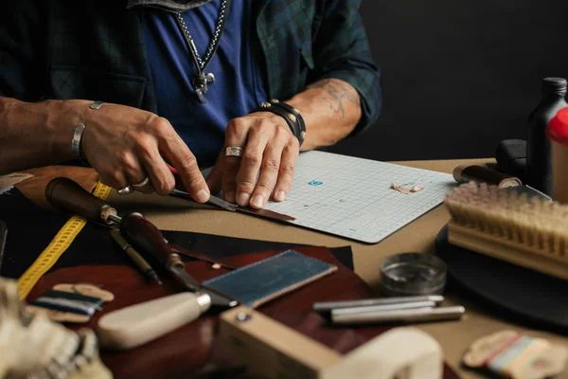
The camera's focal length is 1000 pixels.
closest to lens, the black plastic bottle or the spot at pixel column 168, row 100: The black plastic bottle
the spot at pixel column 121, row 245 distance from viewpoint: 1.44m
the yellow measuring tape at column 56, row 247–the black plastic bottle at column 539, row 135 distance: 0.77m
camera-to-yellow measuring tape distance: 1.47m
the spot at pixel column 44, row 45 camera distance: 1.96m
